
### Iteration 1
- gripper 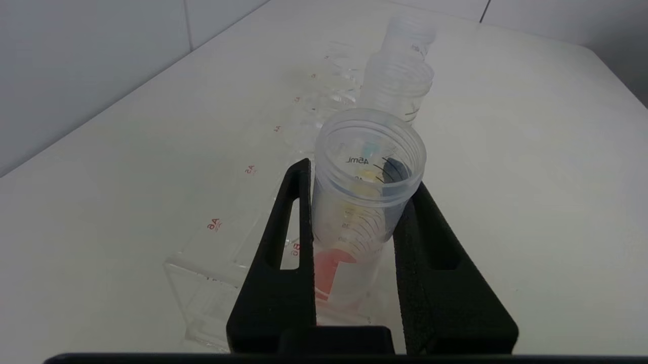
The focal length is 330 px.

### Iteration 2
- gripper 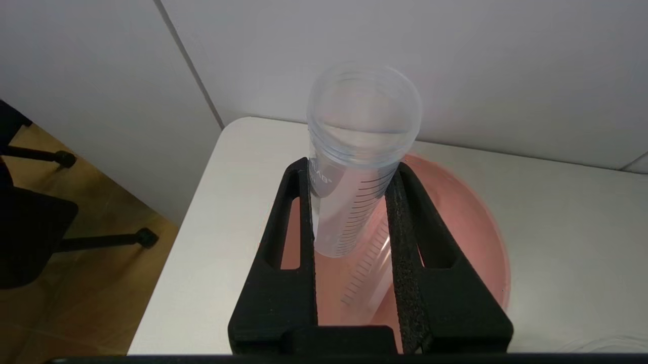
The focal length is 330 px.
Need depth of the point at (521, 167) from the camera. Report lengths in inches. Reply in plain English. It's 12.1 in away.
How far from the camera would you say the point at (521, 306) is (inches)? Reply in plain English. 10.0 in.
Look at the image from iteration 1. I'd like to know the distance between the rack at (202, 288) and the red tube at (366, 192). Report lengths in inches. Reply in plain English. I get 5.6 in.
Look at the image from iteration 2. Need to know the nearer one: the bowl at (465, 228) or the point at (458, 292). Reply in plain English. Should be the point at (458, 292).
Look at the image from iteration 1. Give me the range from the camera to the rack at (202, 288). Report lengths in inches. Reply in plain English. The rack at (202, 288) sits about 7.5 in away.
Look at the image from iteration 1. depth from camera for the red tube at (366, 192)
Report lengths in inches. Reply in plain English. I'd say 3.6 in.
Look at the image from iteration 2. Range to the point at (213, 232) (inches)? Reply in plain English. That's 11.8 in.
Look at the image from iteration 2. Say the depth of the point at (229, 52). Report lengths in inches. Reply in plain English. That's 10.7 in.
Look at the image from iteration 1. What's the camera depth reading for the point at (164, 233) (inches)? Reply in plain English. Estimated at 8.5 in.
